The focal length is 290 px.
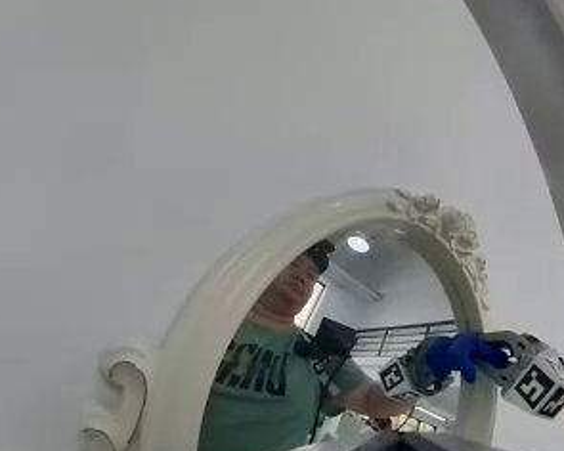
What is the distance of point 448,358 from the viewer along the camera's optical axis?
399mm

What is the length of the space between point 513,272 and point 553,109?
15.159ft

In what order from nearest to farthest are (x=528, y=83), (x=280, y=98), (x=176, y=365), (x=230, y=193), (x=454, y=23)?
(x=176, y=365)
(x=230, y=193)
(x=280, y=98)
(x=454, y=23)
(x=528, y=83)

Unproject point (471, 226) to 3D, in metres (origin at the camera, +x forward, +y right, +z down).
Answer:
(0.444, 0.331, -0.011)

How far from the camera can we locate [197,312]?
268 millimetres

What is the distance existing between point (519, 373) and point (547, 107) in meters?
5.011

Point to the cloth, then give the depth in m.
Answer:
[455, 358], 0.389 m

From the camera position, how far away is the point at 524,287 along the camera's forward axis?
0.611 meters

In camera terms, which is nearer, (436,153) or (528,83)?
(436,153)

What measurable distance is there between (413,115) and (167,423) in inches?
25.18

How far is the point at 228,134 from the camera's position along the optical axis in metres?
0.363

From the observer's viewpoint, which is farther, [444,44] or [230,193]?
[444,44]

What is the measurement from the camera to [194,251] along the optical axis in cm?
30.6

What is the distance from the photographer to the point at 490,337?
377 mm

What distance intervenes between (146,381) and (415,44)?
892 mm

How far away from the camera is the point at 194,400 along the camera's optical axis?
23.2cm

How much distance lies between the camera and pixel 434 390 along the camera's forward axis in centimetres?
41.2

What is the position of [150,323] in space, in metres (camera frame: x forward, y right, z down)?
(0.270, -0.127, 0.085)
